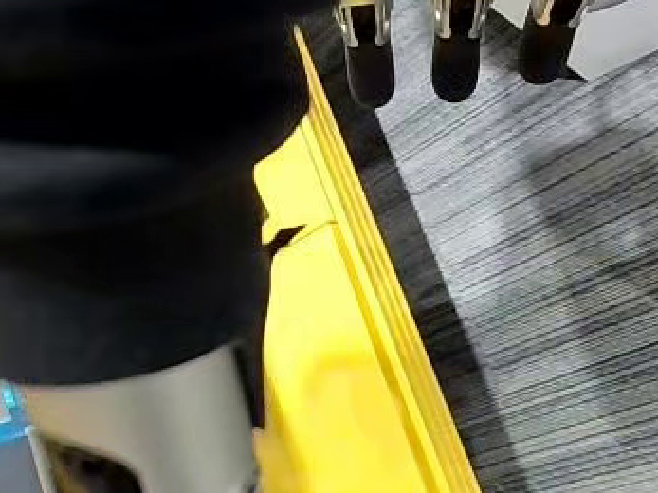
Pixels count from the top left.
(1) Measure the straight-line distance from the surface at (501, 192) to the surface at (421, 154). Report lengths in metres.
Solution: approx 0.109 m
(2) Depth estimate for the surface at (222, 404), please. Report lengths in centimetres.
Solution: The surface at (222, 404) sits about 7.3 cm away.
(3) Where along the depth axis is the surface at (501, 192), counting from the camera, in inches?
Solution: Roughly 23.4 in.
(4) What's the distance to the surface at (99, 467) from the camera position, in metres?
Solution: 0.074 m from the camera.
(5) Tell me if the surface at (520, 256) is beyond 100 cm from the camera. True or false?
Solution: false
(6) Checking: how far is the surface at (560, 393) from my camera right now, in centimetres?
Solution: 58.5 cm.
